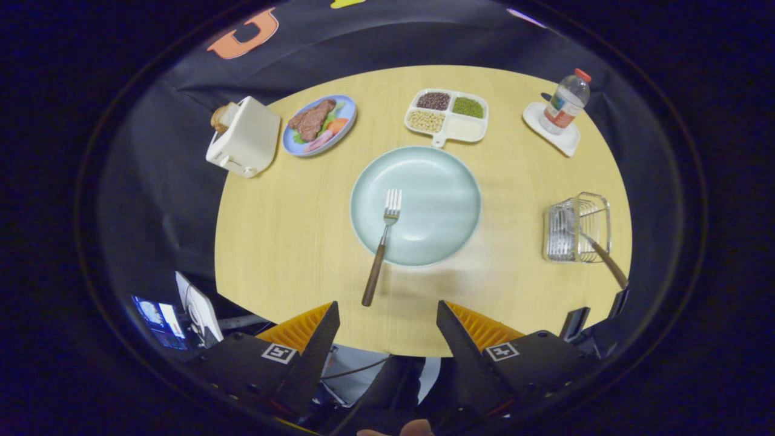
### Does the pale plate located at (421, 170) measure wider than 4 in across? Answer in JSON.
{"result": true}

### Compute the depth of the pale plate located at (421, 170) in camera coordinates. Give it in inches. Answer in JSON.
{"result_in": 12.4}

